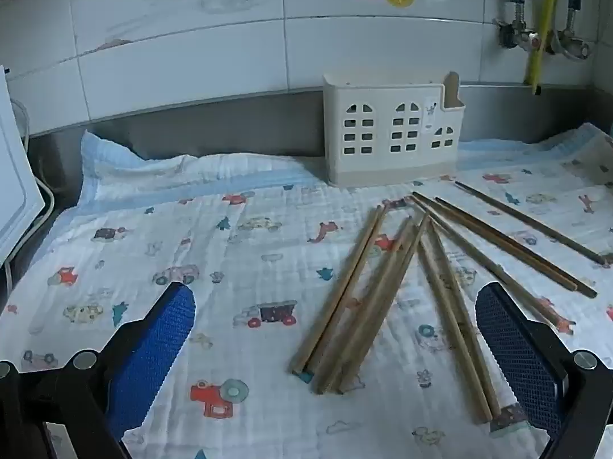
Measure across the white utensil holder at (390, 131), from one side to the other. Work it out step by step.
Actual size ≈ 15.6 cm
Edge pixels: (393, 74), (396, 183)
Size in pixels = √((396 - 393)² + (183 - 74)²) = 109 px
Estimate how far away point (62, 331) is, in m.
0.24
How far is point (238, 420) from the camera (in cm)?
19.8
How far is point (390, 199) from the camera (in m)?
0.44
